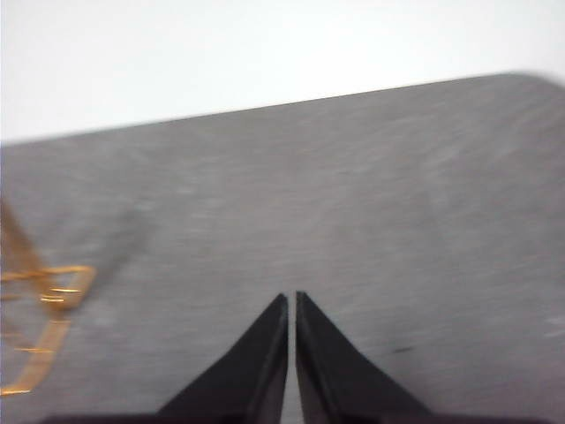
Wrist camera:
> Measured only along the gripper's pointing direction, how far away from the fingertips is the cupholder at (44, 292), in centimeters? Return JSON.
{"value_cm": 15.5}
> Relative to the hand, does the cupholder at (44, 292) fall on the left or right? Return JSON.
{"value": "left"}
